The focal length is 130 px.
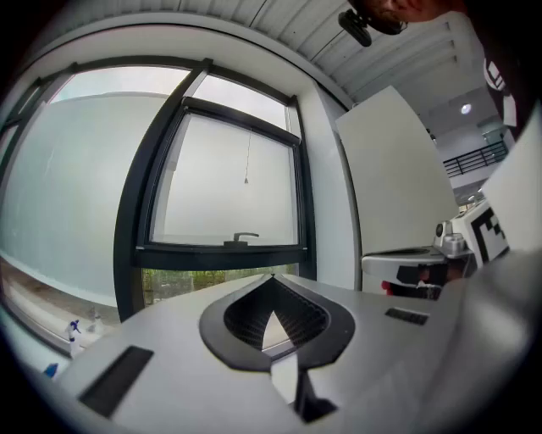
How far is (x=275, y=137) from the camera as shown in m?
0.83

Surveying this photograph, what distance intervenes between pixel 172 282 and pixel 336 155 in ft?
3.63

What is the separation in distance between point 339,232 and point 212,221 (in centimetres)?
64.6

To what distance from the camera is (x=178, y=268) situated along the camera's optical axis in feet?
1.45

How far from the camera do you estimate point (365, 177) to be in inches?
20.78

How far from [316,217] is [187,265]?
736 mm

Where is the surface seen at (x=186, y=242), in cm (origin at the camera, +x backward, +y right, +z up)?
(-50.4, -37.6, -12.0)

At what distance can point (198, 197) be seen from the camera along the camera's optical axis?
0.57 m

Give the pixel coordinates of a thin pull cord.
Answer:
(246, 181)

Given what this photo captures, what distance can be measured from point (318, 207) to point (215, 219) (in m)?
0.60

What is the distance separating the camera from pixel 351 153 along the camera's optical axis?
23.19 inches

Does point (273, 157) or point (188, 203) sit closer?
point (188, 203)

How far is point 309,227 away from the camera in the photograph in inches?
30.47

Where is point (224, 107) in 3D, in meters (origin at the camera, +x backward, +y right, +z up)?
(-0.613, -0.281, 0.659)

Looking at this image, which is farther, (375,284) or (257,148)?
(257,148)

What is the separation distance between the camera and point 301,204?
0.80 meters

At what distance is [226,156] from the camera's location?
678mm
